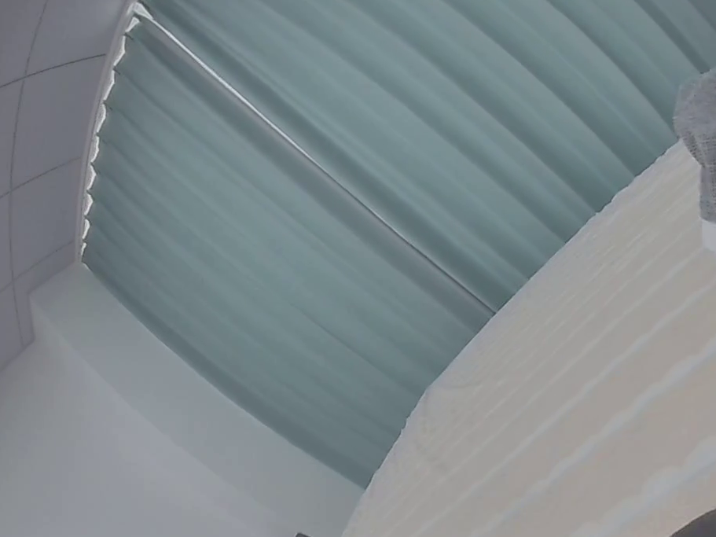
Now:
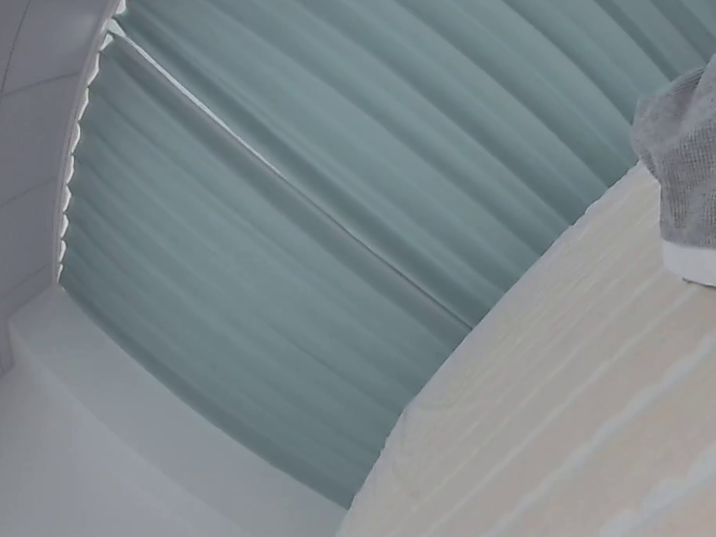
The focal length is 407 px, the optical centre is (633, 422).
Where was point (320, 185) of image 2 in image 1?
[348, 166]
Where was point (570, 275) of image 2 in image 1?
[600, 258]
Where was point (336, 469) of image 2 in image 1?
[355, 449]
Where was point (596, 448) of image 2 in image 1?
[636, 414]
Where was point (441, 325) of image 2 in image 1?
[465, 309]
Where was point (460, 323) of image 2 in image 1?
[484, 307]
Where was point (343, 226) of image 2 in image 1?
[371, 207]
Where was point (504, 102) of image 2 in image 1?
[534, 89]
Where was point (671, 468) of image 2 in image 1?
[715, 428]
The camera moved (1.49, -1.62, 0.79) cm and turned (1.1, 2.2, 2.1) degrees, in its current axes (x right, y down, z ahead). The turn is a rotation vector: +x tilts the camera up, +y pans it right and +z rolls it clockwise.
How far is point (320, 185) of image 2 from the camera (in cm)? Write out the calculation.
Same point in image 1: (348, 166)
Lens distortion: too large to triangulate
Depth ≈ 117.9 cm
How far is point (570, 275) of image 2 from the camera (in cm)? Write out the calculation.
Same point in image 1: (600, 258)
Lens distortion: small
Corrected for the turn = (600, 258) rotated by (-1.1, -2.2, -2.1) degrees = (579, 268)
Disparity in x = 579 − 570 = 9 px, too small to triangulate
Depth ≈ 64.7 cm
